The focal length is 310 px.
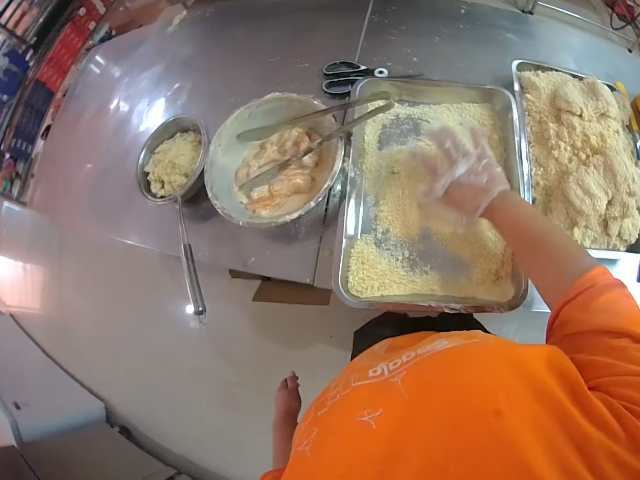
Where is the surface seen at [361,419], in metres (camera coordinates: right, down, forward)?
(0.027, 0.145, 0.219)

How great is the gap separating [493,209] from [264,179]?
0.344 meters

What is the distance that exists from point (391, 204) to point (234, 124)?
1.005 feet

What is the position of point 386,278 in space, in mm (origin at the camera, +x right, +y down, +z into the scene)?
(99, 58, 455)

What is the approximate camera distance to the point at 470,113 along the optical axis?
1.558 ft

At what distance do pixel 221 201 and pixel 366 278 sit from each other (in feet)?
0.843

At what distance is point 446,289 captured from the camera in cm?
43.5

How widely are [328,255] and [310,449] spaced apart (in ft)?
1.047

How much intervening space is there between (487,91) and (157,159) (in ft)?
2.104

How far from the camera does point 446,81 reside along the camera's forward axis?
0.466m

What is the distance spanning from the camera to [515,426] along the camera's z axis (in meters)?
0.145

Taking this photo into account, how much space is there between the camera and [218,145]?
1.645 ft

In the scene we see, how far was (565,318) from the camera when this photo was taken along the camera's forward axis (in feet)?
0.793

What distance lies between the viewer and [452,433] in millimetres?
168

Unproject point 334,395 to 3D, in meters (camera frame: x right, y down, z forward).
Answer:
(0.008, 0.138, 0.253)

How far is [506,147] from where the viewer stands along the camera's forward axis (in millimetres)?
437

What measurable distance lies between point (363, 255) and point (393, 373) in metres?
0.239

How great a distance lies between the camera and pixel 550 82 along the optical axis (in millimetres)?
391
